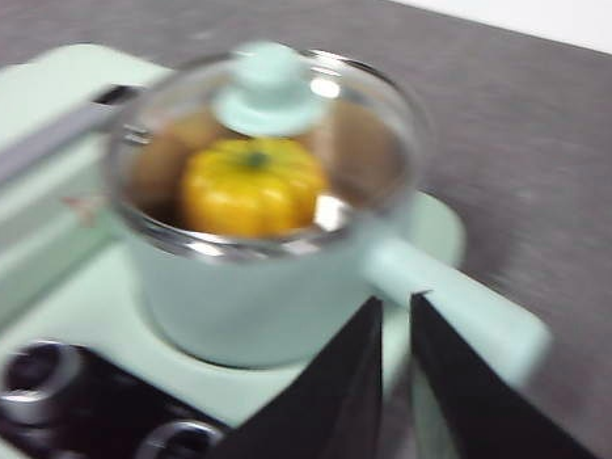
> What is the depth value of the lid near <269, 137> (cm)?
In camera coordinates, the lid near <269, 137> has a depth of 26.9cm.
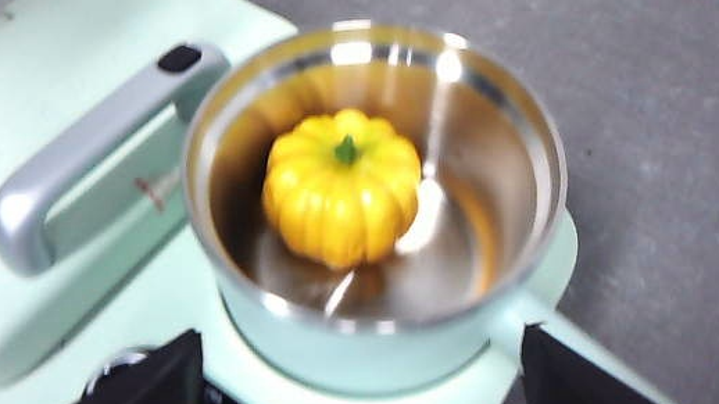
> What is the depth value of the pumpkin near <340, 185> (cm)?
In camera coordinates, the pumpkin near <340, 185> has a depth of 29.0cm.
